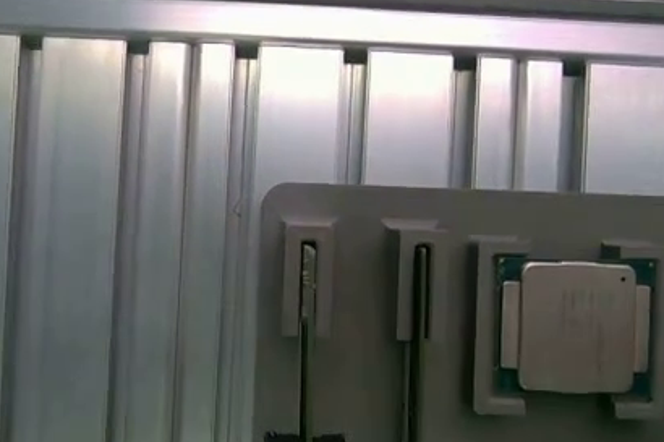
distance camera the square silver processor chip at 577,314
0.208 m.

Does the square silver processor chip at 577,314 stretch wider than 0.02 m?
Yes.

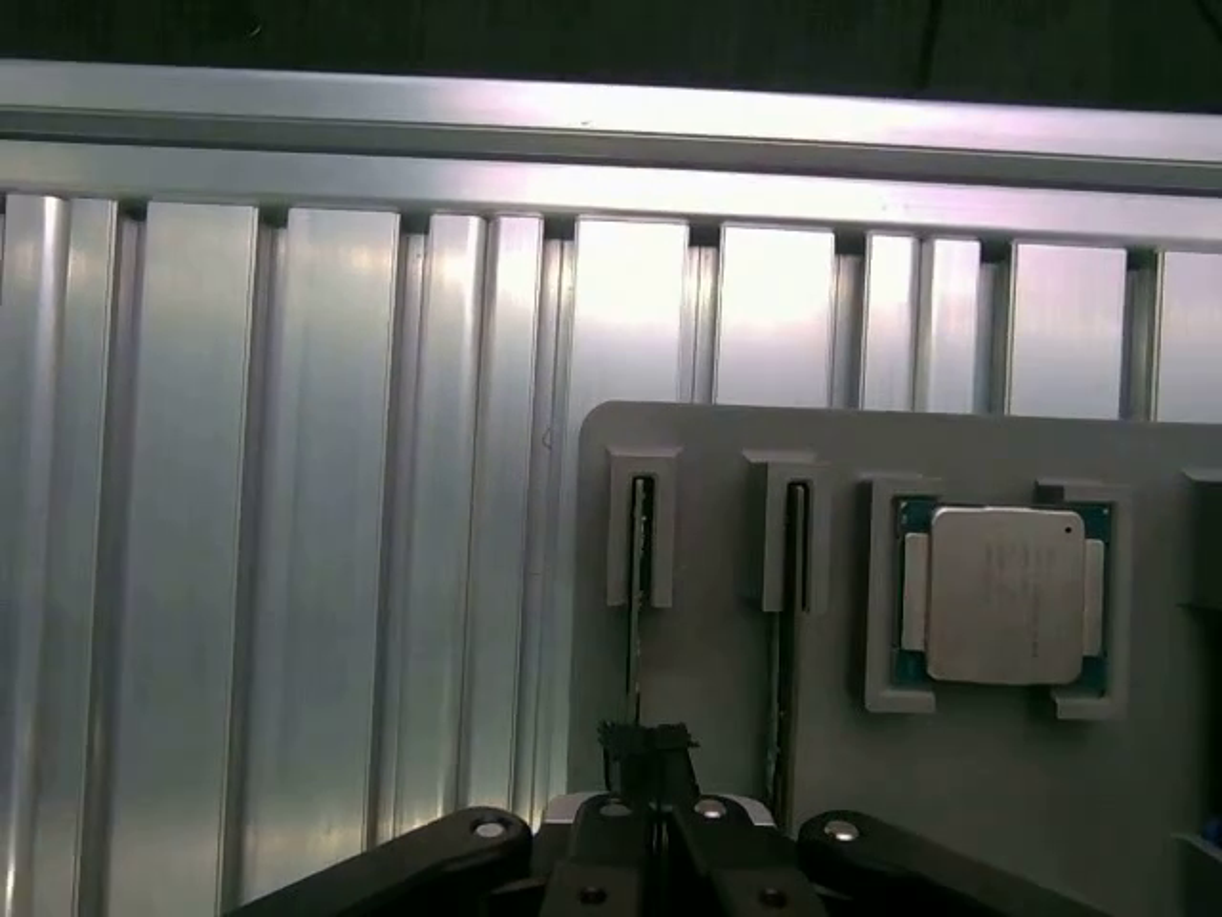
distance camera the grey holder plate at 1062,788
0.194 m.

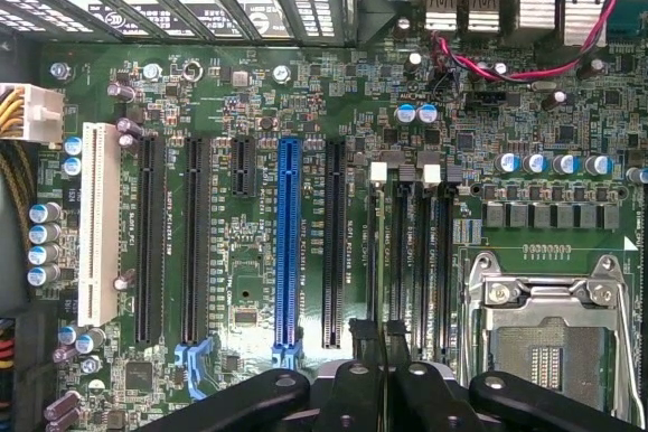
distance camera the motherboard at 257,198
0.198 m.

